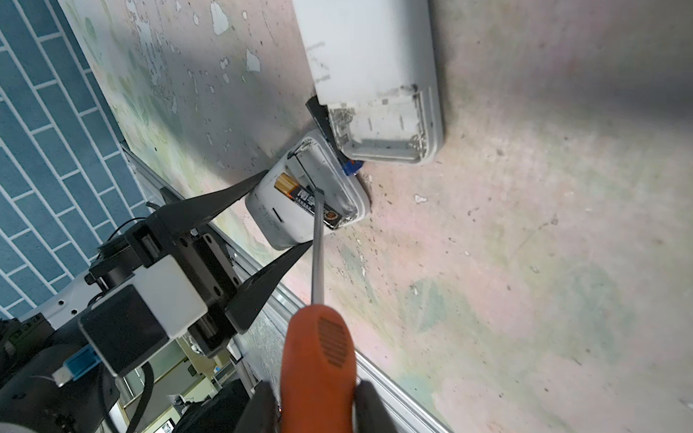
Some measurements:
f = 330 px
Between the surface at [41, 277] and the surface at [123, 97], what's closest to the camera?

the surface at [123, 97]

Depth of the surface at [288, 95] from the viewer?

~19.2 centimeters

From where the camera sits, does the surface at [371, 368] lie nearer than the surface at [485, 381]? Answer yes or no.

no

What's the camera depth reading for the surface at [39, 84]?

~51.8 centimeters

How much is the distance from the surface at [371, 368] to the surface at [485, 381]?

~12.6 centimeters

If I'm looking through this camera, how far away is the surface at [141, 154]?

~56.4 centimeters

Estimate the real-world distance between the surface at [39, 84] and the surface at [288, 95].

~61.4 centimeters

